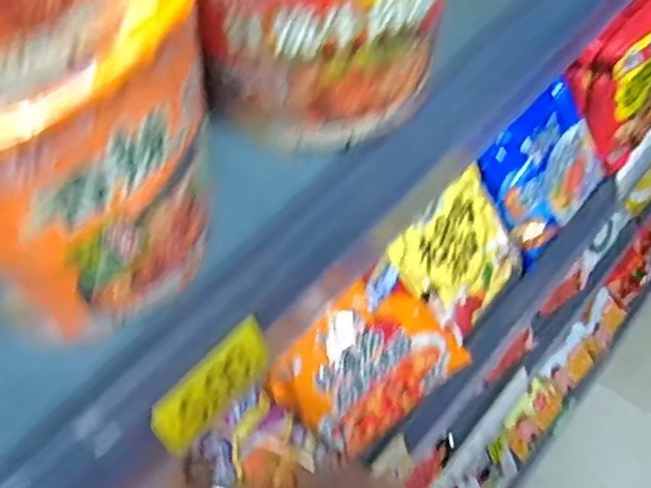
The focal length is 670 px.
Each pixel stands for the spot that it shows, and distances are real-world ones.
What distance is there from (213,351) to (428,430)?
640 millimetres

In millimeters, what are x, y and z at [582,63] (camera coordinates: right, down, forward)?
(263, -186, 695)

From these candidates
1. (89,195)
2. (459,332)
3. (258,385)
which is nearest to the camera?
(89,195)

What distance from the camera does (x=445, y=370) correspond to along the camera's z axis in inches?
22.86

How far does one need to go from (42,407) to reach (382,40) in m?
0.180

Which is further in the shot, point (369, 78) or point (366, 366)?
point (366, 366)

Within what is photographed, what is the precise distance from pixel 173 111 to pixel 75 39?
0.143ft

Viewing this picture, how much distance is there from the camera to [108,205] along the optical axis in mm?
189

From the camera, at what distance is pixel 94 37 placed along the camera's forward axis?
15.7 cm

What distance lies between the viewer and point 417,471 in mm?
828

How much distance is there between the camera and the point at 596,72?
69.5 centimetres

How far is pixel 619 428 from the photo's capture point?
1587 millimetres

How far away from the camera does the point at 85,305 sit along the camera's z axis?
0.713 feet

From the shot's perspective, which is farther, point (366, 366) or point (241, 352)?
point (366, 366)

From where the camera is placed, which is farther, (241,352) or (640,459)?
(640,459)

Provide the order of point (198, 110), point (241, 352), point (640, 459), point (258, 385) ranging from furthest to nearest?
point (640, 459)
point (258, 385)
point (241, 352)
point (198, 110)

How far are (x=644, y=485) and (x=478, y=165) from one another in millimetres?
1247

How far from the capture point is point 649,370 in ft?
5.173

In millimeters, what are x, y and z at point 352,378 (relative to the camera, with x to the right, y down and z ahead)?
(21, 107, 535)

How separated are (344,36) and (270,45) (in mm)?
27

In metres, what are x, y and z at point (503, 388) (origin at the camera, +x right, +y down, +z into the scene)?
(0.261, 0.211, 0.988)

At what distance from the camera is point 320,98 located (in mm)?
266

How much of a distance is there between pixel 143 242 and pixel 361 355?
35.0 cm
